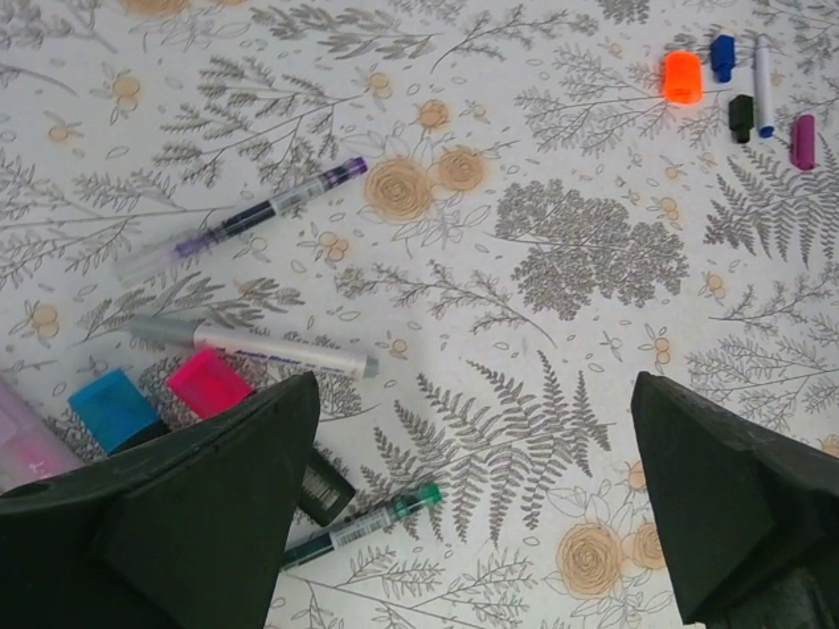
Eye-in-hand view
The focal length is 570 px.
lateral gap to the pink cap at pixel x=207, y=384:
left by 130 mm
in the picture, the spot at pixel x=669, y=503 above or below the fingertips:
below
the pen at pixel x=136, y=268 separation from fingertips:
225 mm
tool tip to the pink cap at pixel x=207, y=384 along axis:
69 mm
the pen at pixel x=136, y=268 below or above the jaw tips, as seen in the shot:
above
